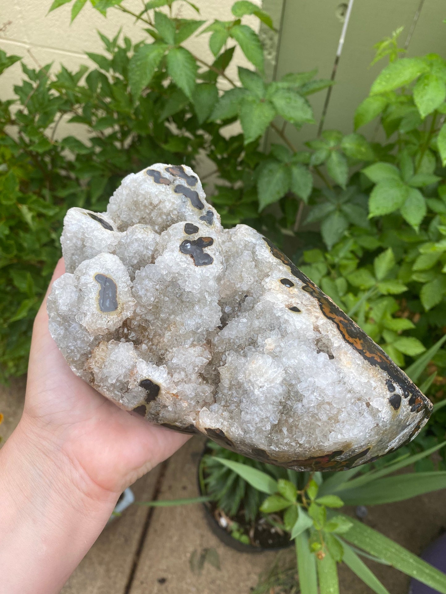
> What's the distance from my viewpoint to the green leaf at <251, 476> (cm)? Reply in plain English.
In camera coordinates, the green leaf at <251, 476> has a depth of 71.0 centimetres.
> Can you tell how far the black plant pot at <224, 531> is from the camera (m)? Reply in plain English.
The estimated depth of the black plant pot at <224, 531> from the camera is 0.873 metres.
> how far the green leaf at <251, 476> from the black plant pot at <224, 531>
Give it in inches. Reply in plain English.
distance from the green leaf at <251, 476> to the black plant pot at <224, 531> is roughly 8.6 inches
